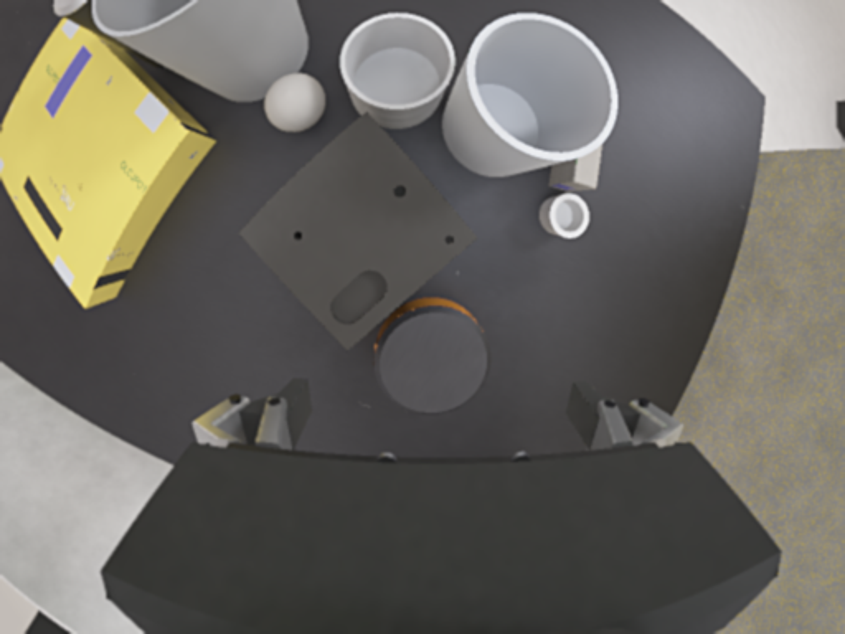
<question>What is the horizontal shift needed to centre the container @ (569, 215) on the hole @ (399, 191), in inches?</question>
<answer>5 in</answer>
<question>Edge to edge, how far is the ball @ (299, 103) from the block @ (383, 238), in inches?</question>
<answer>1 in</answer>
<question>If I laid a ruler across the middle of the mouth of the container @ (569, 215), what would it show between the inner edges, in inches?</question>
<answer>1 in</answer>
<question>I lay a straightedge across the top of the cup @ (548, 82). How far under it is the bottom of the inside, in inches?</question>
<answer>4 in</answer>
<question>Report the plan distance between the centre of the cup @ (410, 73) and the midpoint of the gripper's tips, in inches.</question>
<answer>7 in</answer>
